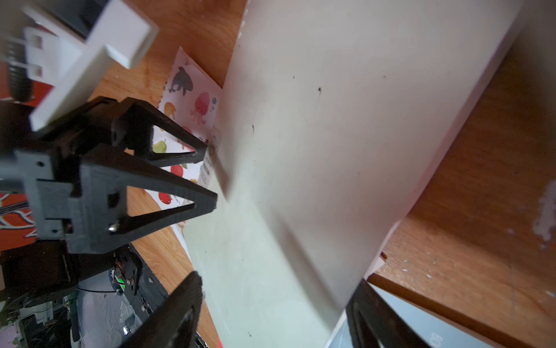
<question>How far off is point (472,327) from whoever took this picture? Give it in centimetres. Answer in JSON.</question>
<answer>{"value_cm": 11.5}</answer>
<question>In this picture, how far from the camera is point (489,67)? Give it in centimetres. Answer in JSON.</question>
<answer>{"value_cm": 10.2}</answer>
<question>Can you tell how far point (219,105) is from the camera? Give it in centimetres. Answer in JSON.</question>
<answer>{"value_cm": 20.6}</answer>
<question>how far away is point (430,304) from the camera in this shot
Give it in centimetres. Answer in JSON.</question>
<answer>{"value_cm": 12.5}</answer>
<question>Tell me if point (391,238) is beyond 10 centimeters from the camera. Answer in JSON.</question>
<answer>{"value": true}</answer>
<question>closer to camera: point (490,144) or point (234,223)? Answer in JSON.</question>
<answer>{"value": "point (490,144)"}</answer>
